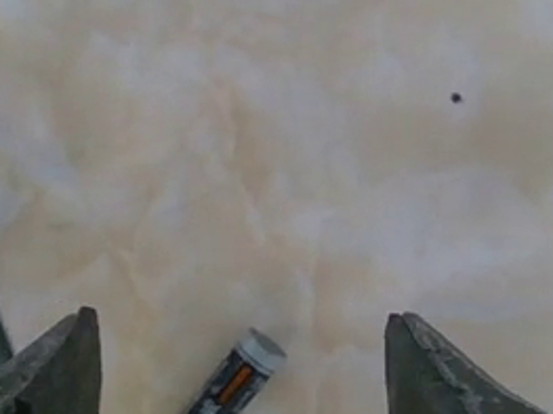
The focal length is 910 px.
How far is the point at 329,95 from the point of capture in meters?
0.191

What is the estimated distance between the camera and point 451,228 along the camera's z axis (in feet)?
0.601

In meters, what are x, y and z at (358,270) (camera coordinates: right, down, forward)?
(0.017, 0.013, 0.187)

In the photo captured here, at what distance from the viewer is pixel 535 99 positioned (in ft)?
0.594

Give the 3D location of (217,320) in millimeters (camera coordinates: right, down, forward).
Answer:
(-12, 24, 193)

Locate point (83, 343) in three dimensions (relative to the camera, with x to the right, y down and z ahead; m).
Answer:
(-0.028, 0.019, 0.129)

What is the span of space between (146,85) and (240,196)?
0.109ft

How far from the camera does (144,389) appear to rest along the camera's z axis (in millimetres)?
196

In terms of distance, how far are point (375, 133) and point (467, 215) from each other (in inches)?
0.99

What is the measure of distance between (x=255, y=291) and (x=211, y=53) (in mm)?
52

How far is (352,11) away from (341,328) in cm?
6.6

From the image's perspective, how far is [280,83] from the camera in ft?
0.635

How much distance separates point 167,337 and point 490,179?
75 millimetres

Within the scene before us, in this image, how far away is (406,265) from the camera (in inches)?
7.27

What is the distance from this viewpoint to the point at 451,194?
0.184 metres

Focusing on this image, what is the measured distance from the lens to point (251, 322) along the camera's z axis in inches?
7.53

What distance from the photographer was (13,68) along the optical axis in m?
0.209

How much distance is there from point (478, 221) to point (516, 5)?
0.044 metres
